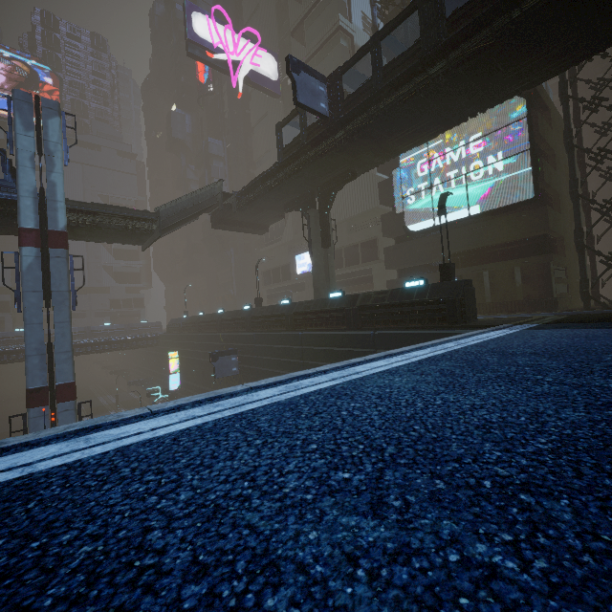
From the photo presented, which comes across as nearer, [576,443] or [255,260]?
[576,443]

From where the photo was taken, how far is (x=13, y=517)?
1600 mm

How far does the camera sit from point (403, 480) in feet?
5.46

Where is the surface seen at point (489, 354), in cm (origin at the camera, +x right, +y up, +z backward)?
(324, -85, -541)

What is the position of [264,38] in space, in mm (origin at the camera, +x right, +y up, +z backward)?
(-6610, 42471, -48625)

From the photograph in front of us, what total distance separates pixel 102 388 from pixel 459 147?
80728 mm

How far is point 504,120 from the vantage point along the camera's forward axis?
2006cm

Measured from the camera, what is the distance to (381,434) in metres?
2.30

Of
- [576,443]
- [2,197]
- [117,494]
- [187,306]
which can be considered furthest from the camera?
[187,306]

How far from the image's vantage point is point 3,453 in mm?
2574

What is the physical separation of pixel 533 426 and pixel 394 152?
21192 millimetres

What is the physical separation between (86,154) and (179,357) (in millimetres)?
68908

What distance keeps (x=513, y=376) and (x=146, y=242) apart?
27.6 metres

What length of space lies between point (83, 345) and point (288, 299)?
32.1 meters

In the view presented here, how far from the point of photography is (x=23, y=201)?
56.8ft

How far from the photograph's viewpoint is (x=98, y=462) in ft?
7.21

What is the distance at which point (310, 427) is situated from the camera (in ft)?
8.36

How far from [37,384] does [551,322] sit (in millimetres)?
24827

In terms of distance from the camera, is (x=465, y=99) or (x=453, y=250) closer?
(x=465, y=99)

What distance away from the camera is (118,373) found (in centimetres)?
6212

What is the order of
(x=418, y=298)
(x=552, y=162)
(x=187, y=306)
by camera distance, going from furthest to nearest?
(x=187, y=306) → (x=552, y=162) → (x=418, y=298)

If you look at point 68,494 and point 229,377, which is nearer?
point 68,494

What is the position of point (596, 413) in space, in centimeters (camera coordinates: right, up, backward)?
(226, -84, -238)
